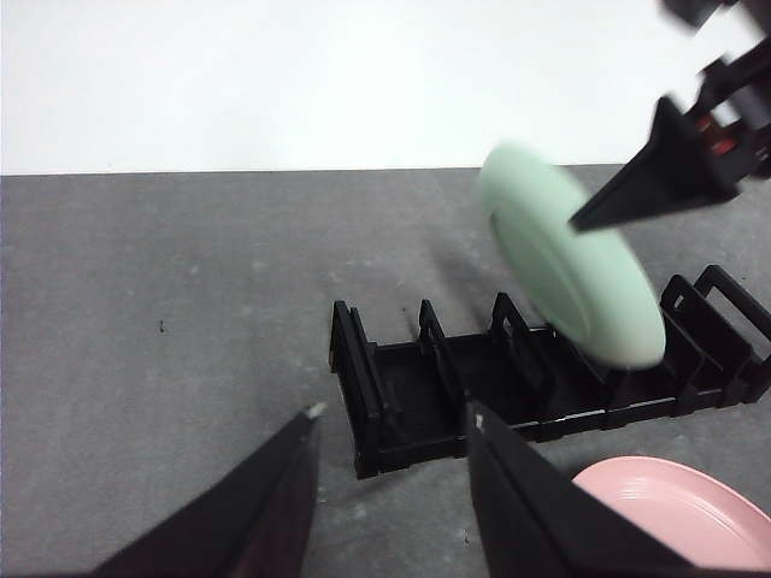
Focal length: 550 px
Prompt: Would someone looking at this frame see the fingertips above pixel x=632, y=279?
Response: No

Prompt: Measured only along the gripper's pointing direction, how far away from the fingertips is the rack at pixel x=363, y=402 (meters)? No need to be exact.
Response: About 0.23 m

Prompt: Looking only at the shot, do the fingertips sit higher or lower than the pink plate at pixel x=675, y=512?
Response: Higher

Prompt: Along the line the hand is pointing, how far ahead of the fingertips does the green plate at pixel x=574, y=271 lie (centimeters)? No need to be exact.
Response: About 20 cm

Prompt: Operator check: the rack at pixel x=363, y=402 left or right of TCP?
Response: Left

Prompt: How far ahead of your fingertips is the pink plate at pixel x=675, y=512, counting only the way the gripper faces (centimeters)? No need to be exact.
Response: About 24 cm

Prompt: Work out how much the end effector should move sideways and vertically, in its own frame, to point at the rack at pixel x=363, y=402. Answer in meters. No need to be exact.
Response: 0.02 m left, 0.14 m down

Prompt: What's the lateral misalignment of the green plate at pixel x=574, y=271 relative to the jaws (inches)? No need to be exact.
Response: 4 in right

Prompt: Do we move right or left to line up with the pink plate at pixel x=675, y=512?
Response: Right

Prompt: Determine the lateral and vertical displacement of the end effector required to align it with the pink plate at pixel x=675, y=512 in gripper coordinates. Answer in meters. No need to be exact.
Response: 0.22 m right, 0.24 m down

